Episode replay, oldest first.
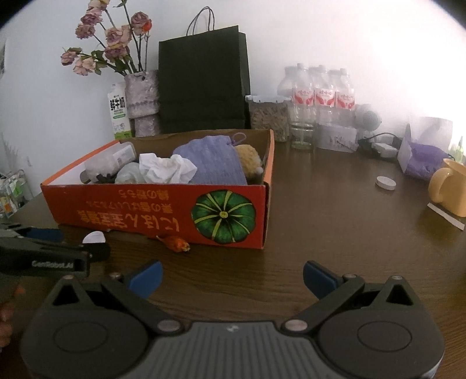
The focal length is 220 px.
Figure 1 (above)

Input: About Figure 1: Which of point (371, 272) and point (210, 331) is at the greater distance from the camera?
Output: point (371, 272)
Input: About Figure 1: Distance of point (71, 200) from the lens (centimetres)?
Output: around 22.6 cm
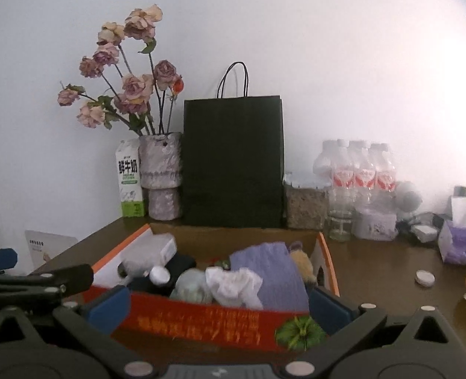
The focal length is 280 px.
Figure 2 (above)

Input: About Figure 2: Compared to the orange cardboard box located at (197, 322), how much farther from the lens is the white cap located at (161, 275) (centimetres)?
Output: around 9.3 cm
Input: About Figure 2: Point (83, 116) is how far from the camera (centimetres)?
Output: around 61.9 cm
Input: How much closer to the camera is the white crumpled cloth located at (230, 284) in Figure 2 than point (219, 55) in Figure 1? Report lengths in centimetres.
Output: 11.7 cm
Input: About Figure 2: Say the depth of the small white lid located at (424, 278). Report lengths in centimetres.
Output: around 40.2 cm
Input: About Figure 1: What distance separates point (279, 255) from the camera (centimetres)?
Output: around 20.9 cm
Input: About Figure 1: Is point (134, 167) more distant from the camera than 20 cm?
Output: yes
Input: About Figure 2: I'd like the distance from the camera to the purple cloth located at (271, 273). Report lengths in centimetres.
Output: around 37.3 cm
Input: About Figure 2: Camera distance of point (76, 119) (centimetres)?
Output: around 90.0 cm
